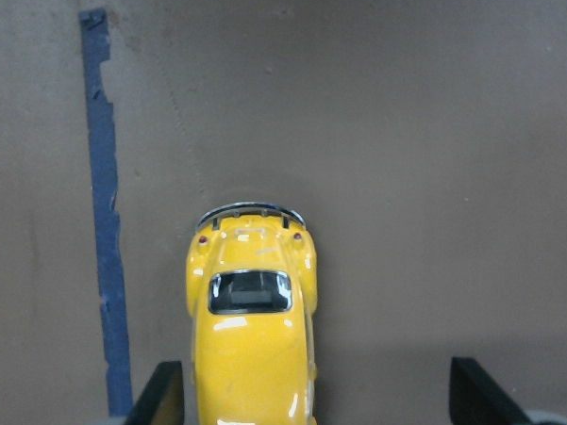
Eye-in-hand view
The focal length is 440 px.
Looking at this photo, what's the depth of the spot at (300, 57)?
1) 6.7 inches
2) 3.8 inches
1) 6.7 inches
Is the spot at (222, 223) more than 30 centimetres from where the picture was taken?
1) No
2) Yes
1) No
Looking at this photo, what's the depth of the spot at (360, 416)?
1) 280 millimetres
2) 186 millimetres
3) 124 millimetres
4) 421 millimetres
2) 186 millimetres
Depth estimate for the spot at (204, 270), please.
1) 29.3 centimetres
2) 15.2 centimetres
2) 15.2 centimetres
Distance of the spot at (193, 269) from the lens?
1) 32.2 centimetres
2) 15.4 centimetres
2) 15.4 centimetres
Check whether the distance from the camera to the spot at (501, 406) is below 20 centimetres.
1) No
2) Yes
2) Yes
